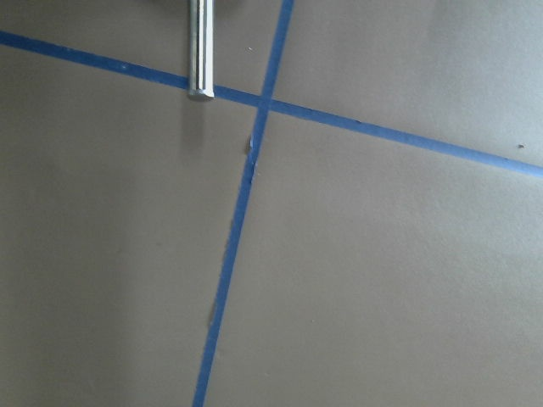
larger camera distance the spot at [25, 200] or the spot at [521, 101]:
the spot at [521, 101]
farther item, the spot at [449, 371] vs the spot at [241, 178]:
the spot at [449, 371]
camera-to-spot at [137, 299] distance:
13 inches
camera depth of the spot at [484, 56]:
15 inches
